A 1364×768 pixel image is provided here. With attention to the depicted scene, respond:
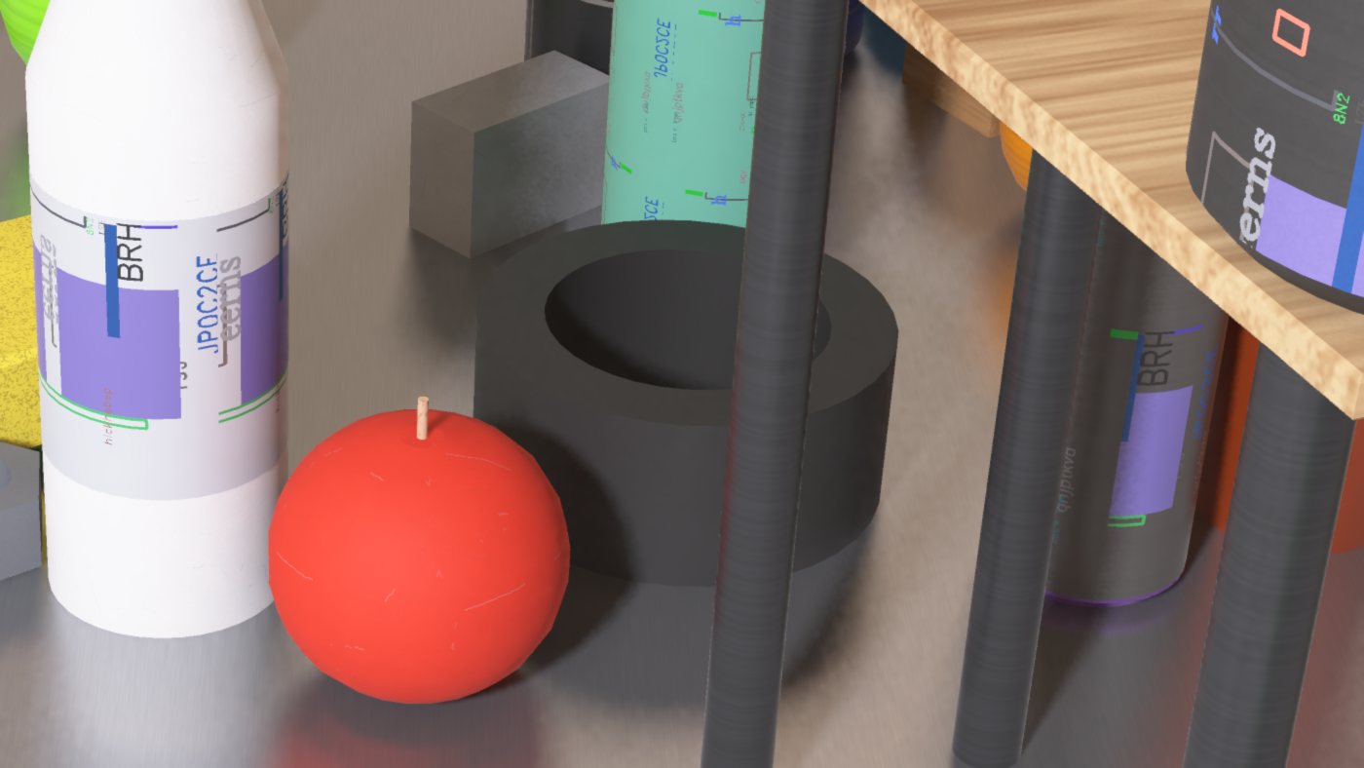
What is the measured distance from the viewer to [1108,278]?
745 mm

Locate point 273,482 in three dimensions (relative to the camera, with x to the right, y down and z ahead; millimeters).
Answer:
(-100, 24, 757)

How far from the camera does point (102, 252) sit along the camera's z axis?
0.705 metres

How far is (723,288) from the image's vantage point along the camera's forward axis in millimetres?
853

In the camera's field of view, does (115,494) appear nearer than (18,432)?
Yes

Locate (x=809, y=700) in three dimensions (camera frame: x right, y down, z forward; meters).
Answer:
(0.031, 0.077, 0.753)

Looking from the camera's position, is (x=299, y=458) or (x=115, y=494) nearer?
(x=115, y=494)

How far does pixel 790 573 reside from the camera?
678 millimetres

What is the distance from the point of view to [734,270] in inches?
33.44

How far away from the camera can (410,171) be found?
3.097ft

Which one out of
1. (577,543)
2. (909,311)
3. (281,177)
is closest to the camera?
(281,177)

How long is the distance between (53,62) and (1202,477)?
32.7 centimetres

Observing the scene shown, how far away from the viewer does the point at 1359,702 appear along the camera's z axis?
0.767 m

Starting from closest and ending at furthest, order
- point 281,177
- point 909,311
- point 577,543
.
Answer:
point 281,177 → point 577,543 → point 909,311

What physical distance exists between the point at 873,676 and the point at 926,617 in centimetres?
3.1

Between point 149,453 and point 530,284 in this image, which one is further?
point 530,284

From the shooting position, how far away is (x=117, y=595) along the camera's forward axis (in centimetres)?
75.2

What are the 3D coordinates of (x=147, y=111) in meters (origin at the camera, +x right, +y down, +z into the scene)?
(-0.119, -0.061, 0.687)

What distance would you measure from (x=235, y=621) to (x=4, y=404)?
0.093 metres

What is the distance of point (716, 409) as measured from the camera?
77.5 cm

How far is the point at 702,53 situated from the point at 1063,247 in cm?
22.2

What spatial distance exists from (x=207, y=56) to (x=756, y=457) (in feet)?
0.506

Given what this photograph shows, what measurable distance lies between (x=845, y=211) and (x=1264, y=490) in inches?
20.10
